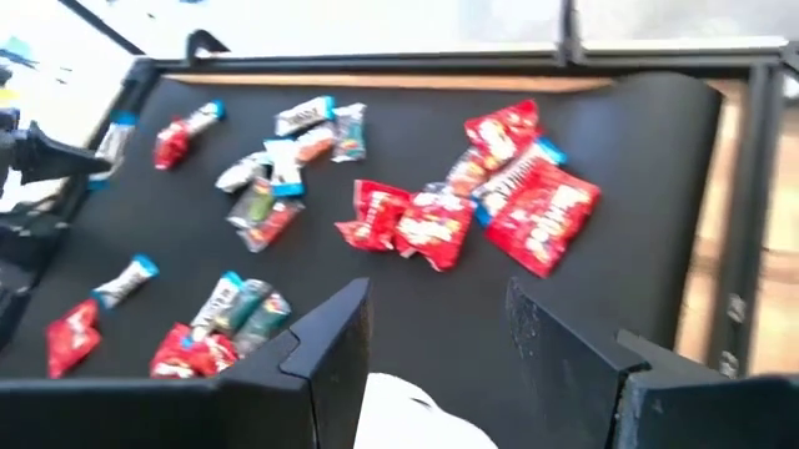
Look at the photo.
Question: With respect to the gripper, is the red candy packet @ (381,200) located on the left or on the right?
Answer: left

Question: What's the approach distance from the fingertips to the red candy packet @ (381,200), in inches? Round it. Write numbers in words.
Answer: eleven inches

